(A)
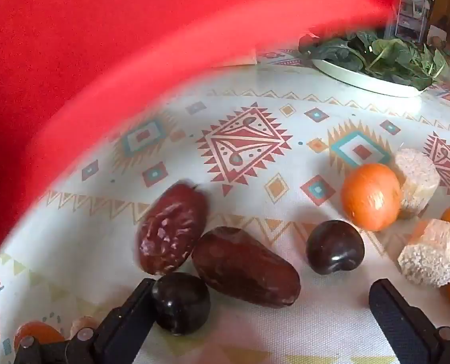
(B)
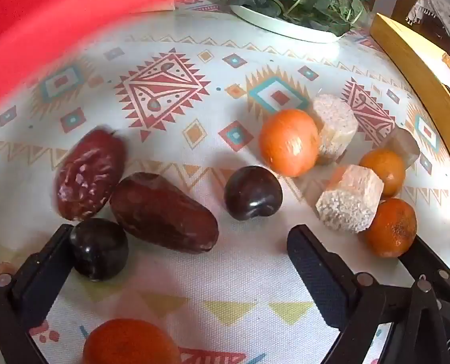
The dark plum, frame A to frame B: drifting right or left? left
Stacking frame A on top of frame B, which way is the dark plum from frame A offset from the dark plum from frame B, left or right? right
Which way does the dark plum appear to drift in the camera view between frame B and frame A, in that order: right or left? right
